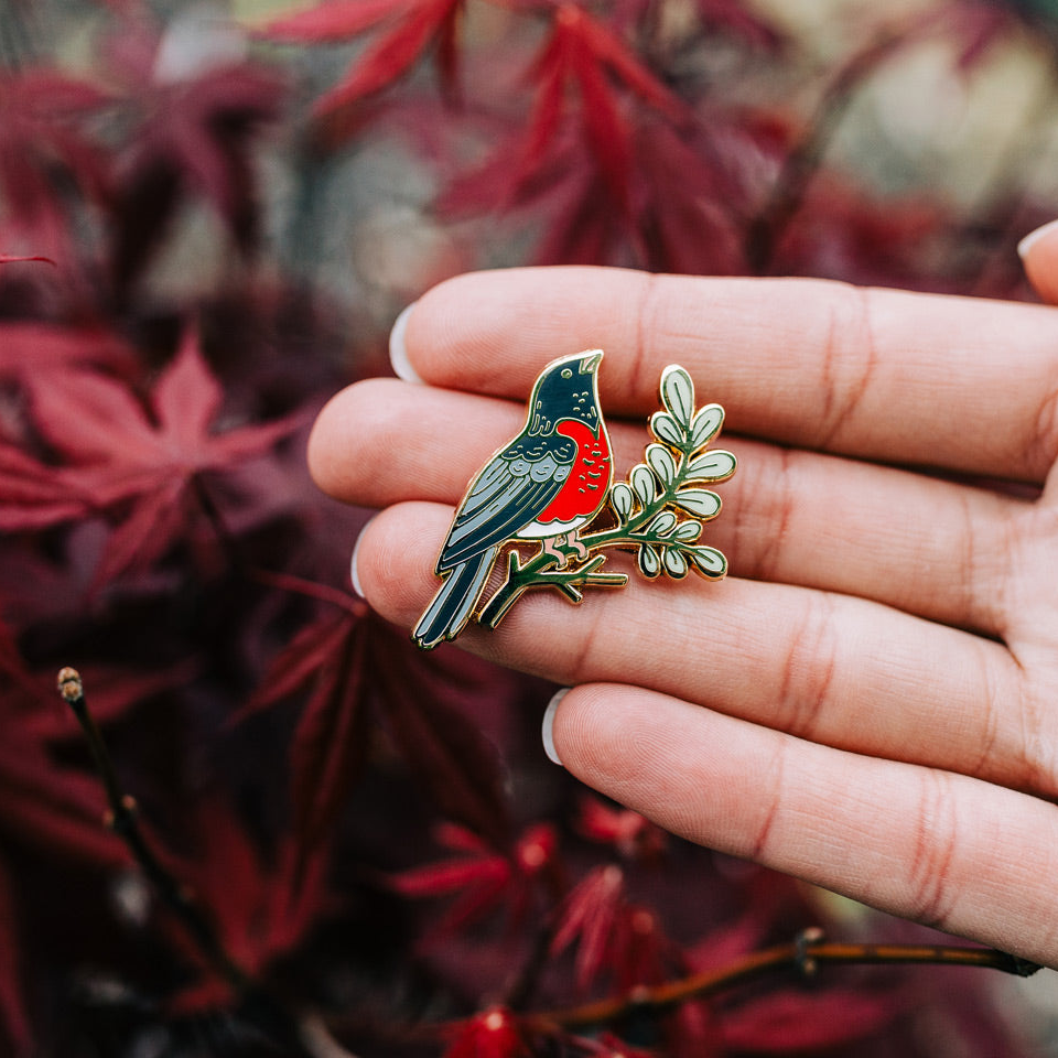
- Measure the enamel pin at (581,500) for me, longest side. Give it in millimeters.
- 43 mm
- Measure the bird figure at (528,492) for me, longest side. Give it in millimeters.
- 39 mm
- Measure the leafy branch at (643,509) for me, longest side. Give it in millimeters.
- 36 mm
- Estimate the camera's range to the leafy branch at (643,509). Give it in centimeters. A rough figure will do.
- 14 cm
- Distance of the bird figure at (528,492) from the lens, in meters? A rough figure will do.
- 0.14 m
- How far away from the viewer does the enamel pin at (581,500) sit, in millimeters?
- 141 mm
